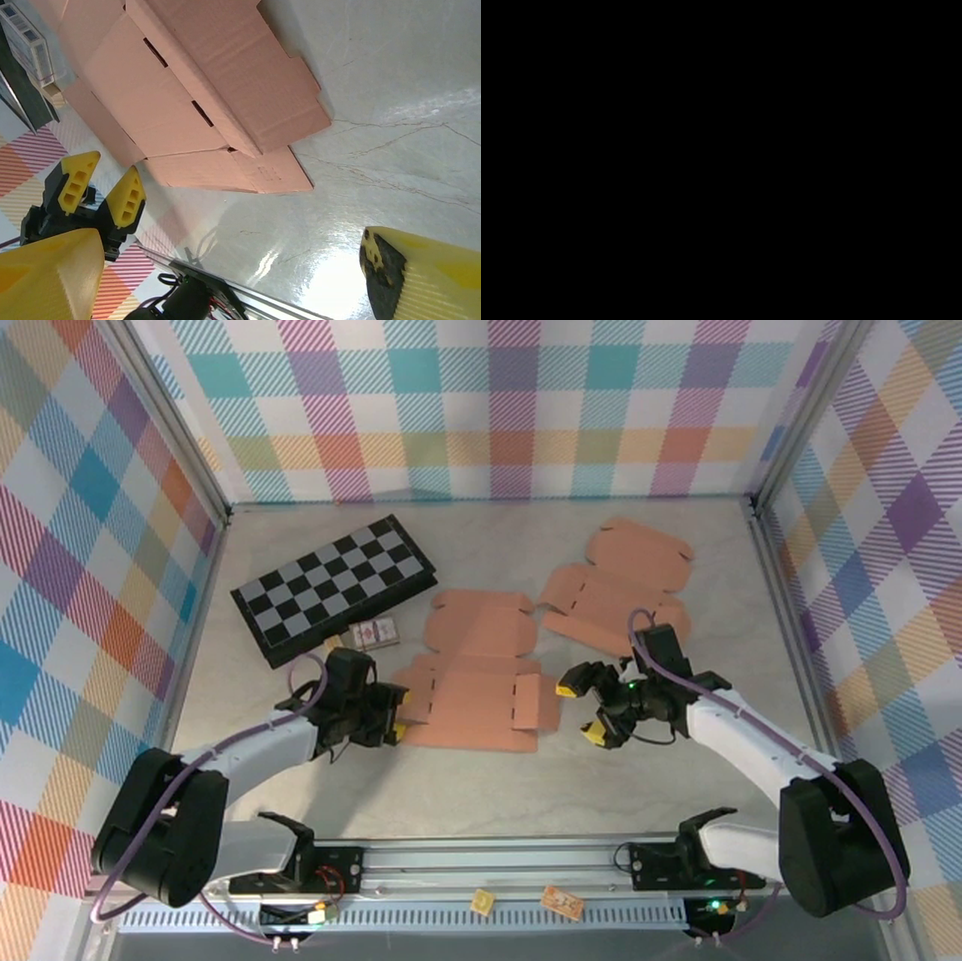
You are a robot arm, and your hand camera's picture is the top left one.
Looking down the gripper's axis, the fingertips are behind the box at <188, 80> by 8.8 cm.
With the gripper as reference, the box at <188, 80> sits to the left.
